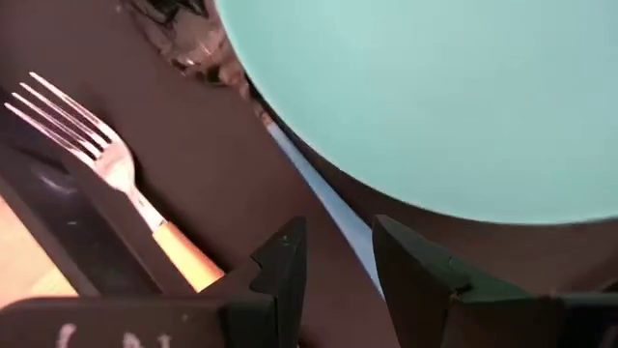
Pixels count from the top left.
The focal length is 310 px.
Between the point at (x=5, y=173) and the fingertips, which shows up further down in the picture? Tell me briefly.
The fingertips are further down in the picture.
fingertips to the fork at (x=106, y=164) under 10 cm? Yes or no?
no
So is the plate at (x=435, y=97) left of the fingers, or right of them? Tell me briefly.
Right, I think.
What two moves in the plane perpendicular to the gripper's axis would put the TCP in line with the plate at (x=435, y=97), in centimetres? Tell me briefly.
Shift 4.4 cm right and 4.2 cm up.
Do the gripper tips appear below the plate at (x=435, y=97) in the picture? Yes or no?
Yes.
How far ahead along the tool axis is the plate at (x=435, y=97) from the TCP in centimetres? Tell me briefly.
About 4.4 cm.
